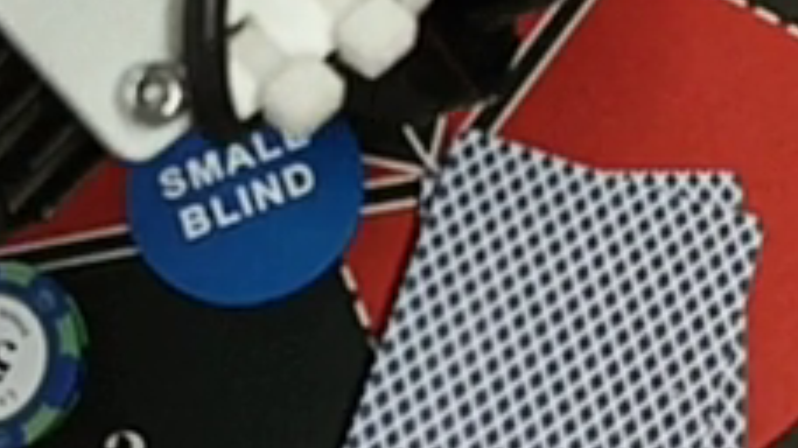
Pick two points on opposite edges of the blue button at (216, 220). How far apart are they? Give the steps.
Actual size ≈ 4.6 cm
Opposite edges: (131, 227), (358, 210)
Size in pixels = √((358 − 131)² + (227 − 210)²) = 228 px
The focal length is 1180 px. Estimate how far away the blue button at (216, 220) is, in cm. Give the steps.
Distance from the camera = focal length × actual size ÷ size in pixels = 1180 × 4.6 ÷ 228 = 23.8 cm
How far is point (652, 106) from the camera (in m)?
0.223
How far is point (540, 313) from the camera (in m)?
0.215
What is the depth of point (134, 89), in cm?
11.5
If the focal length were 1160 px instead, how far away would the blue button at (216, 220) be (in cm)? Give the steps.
Distance from the camera = focal length × actual size ÷ size in pixels = 1160 × 4.6 ÷ 228 = 23.4 cm
